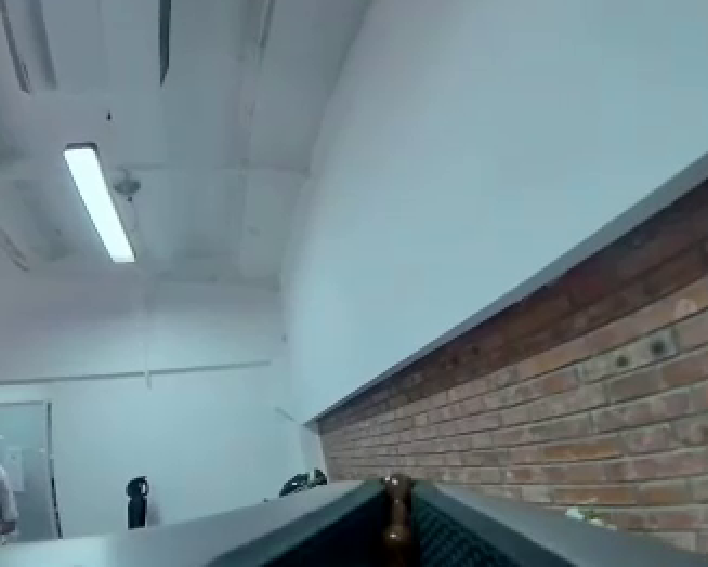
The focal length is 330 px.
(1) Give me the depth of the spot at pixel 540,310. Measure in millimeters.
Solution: 742 mm.
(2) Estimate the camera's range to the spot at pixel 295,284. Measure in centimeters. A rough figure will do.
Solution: 290 cm.
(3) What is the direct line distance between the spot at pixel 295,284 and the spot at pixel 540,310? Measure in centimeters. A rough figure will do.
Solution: 238 cm.
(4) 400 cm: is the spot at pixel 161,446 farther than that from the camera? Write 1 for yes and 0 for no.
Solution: 0
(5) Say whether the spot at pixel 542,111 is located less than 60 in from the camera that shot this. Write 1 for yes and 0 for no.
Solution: 1
